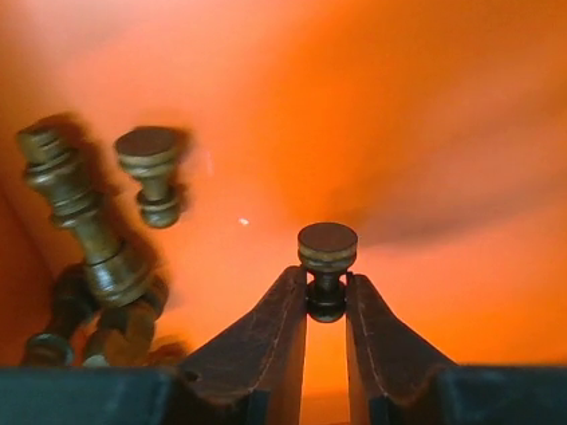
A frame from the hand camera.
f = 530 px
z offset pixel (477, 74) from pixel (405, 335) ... 41 millimetres
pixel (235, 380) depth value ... 72 millimetres
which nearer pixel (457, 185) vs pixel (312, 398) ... pixel (457, 185)
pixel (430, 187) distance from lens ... 151 millimetres
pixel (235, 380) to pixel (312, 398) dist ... 138 millimetres
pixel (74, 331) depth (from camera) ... 156 millimetres
